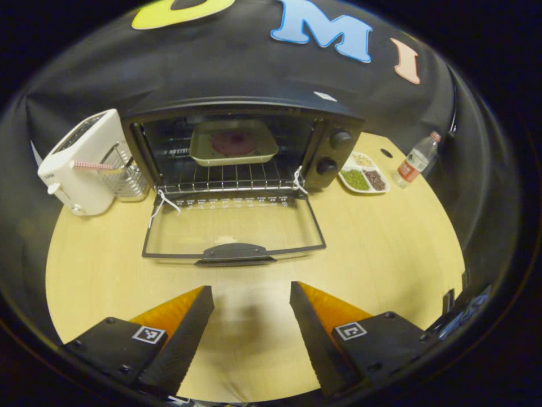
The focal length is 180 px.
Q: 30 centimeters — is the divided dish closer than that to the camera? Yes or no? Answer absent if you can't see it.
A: no
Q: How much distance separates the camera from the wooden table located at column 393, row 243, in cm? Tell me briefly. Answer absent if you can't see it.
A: Estimated at 32.2 centimeters.
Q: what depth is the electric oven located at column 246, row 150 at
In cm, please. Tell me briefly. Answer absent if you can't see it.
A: Its depth is about 32.4 centimeters.
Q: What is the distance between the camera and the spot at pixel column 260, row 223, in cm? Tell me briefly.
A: Looks like 30.9 centimeters.
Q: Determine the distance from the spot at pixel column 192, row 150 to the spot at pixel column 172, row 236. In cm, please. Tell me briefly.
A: Approximately 17.3 centimeters.
